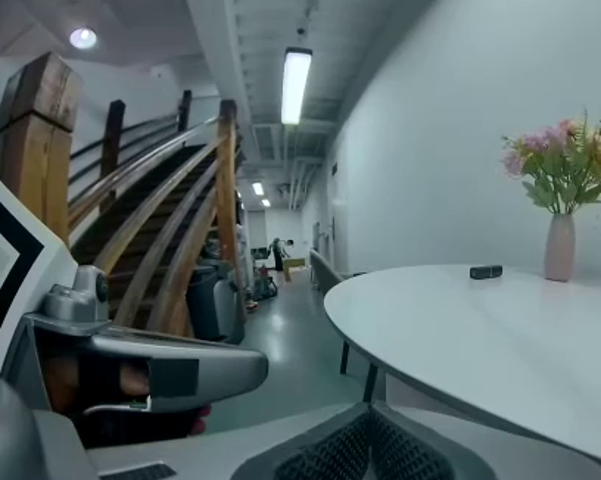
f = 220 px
Q: Between the spot at pixel (311,164) and the spot at pixel (255,124), which is nearer the lens?
A: The spot at pixel (255,124).
Q: Which of the spot at pixel (167,284) or the spot at pixel (251,189) is the shorter distance from the camera?
A: The spot at pixel (167,284).
Q: Along the viewing direction, how far away is the spot at pixel (563,192)? Report lengths in meters.
A: Roughly 0.24 m.
Q: The spot at pixel (376,149) is it farther from camera than the spot at pixel (519,362)? True or false?
A: True.
